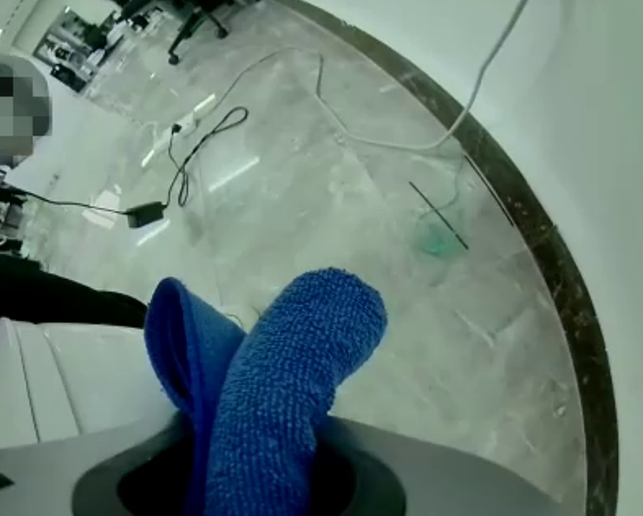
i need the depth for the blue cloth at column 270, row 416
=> 5.6 cm
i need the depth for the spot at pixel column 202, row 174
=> 71.4 cm
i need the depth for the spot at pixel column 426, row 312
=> 41.8 cm
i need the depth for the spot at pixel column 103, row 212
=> 90.6 cm
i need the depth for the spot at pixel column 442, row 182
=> 48.0 cm
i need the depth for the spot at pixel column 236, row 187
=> 64.6 cm
